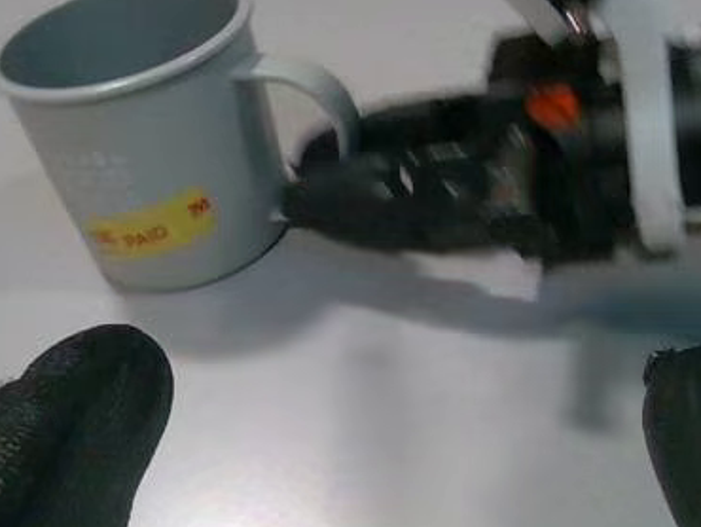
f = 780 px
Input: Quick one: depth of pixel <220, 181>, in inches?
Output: 10.5
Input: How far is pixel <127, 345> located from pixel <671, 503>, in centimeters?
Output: 6.9
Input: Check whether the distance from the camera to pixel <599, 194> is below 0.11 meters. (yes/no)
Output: No.
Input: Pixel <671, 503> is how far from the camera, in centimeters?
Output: 9.5
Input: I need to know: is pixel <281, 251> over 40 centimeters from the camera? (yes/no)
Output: No.
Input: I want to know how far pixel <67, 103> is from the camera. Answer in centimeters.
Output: 23.4
